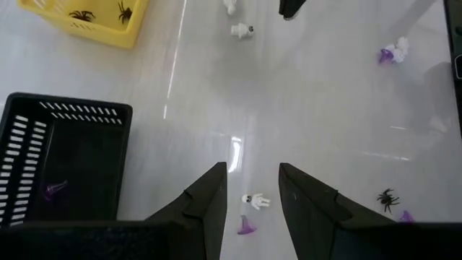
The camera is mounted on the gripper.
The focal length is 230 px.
[request] How far am I from the black spider located at (387,199), measured at the fingertips? Roughly is fine.
[reply] roughly 0.32 m
[request] Horizontal alignment with the white skeleton located at (255,199) requires moving which way, left or right?
[reply] right
[request] remaining fingertip advance to the black basket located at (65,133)? Roughly is fine.
[reply] roughly 0.15 m
[request] Relative to the gripper, how far over to the left or right is the black basket? Roughly is fine.
[reply] left by 0.20 m
[request] Forward distance along the approach axis, fingertips to the white skeleton located at (255,199)? Roughly is fine.
[reply] roughly 0.15 m
